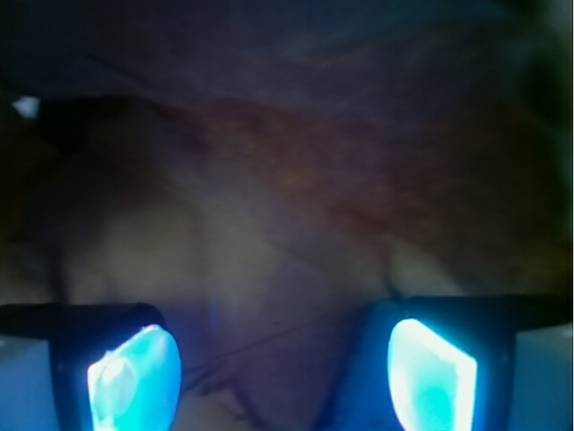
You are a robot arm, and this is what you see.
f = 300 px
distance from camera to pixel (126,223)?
4.0 inches
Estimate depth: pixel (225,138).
4.2 inches
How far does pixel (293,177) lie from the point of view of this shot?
4.2 inches
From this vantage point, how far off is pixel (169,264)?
4.0 inches
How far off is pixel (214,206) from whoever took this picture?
4.1 inches
